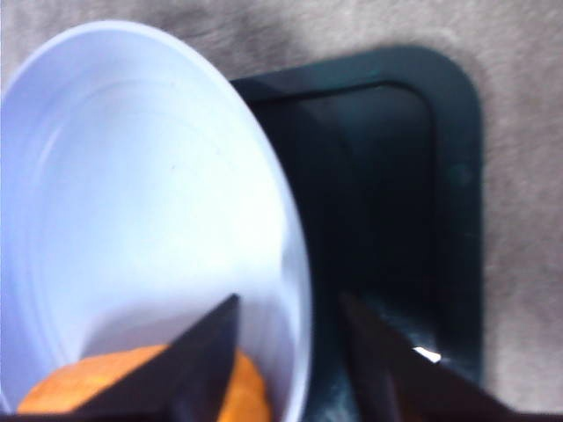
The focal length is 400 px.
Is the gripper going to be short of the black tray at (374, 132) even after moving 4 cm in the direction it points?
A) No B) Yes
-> A) No
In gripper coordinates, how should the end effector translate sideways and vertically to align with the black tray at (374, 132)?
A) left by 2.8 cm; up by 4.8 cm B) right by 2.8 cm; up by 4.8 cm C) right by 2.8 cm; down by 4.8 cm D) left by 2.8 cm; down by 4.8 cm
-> B) right by 2.8 cm; up by 4.8 cm
